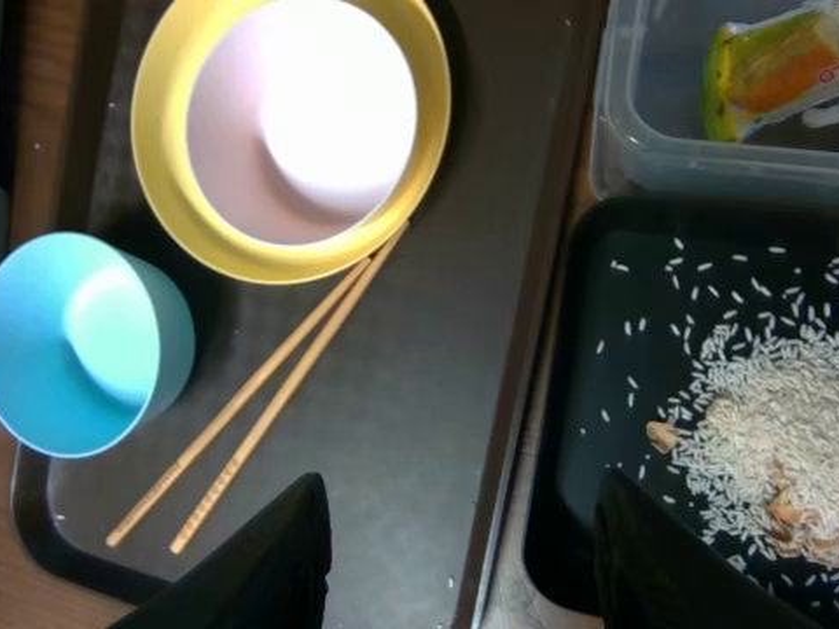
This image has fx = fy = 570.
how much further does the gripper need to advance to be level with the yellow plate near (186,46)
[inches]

11.1 in from the fingertips.

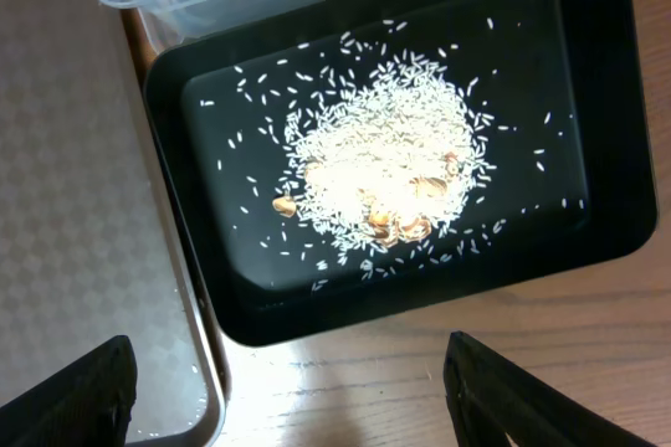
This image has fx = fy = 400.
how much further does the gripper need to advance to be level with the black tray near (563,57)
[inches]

8.2 in from the fingertips.

